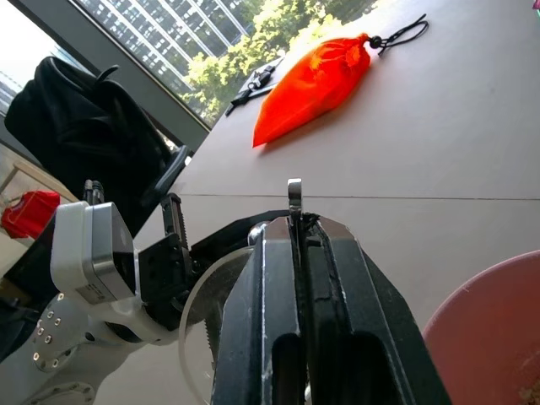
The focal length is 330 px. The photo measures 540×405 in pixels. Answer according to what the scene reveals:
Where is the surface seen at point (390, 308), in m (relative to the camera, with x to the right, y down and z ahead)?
(0.023, 0.020, 0.062)

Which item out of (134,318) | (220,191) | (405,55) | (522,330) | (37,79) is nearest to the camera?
(522,330)

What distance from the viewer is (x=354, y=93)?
0.451 m

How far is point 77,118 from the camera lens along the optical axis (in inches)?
32.14

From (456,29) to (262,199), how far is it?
0.299m

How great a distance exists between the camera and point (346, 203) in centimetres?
32.1

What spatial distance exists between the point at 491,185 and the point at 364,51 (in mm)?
280

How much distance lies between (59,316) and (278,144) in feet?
1.211

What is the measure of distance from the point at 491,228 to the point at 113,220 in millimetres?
226

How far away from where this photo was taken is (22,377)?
21.5 cm

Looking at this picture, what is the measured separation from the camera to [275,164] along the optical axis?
481 millimetres

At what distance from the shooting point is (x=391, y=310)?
0.062 meters

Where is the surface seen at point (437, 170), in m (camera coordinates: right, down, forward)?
(0.140, -0.027, 0.272)

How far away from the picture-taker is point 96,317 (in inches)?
7.41

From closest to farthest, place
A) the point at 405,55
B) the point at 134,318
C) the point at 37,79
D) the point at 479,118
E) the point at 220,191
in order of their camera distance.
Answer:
1. the point at 134,318
2. the point at 479,118
3. the point at 405,55
4. the point at 220,191
5. the point at 37,79

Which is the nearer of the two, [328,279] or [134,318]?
[328,279]

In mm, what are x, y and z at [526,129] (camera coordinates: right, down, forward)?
(188, -53, 241)

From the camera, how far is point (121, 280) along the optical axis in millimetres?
165

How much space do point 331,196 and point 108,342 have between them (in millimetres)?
233

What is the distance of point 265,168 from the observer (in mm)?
495

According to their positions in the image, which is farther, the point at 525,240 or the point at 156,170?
the point at 156,170

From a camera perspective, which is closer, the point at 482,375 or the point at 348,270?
the point at 348,270
